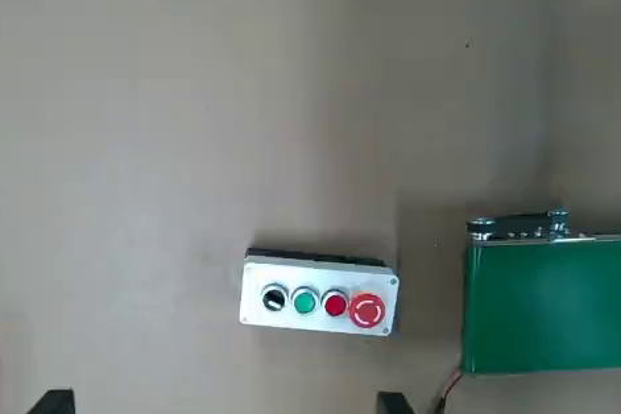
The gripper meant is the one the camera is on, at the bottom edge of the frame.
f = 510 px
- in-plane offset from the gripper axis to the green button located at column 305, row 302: right 2.1 inches, then down 2.9 inches
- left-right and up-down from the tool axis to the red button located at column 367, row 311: right 4.7 inches, then down 3.2 inches
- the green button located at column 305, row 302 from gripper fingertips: 15.8 inches
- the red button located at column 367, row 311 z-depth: 21.5 inches
